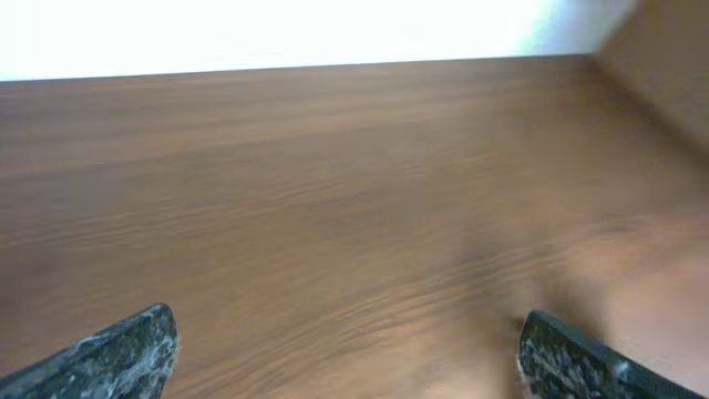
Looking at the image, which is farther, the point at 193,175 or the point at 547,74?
the point at 547,74

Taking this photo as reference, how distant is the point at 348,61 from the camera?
0.601 metres

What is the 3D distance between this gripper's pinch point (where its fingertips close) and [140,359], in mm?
49

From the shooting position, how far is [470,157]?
538 millimetres

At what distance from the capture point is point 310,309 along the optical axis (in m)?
0.344

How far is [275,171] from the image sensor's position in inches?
17.03

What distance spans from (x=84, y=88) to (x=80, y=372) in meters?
0.498

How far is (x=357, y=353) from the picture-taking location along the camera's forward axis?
33.1 cm

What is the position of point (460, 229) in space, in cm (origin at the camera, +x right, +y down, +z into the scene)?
(13.1, 3.7, 44.9)

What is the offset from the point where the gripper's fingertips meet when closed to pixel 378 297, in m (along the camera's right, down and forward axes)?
(0.025, 0.066, 0.274)

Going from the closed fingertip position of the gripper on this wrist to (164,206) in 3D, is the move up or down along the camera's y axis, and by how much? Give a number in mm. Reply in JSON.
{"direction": "up", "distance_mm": 27}

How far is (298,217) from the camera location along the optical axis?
40.2cm

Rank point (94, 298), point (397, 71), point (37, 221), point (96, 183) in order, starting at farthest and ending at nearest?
1. point (397, 71)
2. point (96, 183)
3. point (37, 221)
4. point (94, 298)

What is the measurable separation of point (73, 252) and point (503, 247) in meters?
0.459

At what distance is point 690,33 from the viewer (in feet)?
2.459

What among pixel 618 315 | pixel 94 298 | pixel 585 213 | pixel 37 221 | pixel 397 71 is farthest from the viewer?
pixel 397 71

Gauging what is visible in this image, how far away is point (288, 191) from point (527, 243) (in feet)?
1.023

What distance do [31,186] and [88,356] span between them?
0.392 m

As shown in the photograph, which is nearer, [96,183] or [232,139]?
[96,183]

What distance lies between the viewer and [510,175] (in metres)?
0.536

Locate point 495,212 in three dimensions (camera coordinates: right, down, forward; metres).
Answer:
(0.189, 0.016, 0.482)

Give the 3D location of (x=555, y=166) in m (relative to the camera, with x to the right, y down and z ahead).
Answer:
(0.324, -0.054, 0.578)

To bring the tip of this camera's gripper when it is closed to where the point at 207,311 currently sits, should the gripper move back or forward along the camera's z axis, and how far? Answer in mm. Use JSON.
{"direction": "forward", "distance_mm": 225}

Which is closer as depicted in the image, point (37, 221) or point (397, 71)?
point (37, 221)

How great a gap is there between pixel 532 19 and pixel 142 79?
2.307ft

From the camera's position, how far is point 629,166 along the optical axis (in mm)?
633

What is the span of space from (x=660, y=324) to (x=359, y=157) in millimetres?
428
